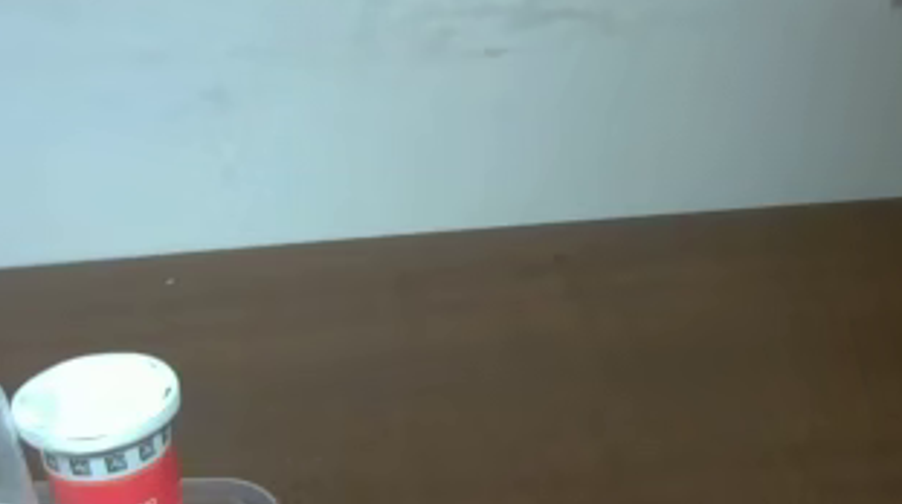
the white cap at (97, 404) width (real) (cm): 3.5
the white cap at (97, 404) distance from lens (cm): 19.9
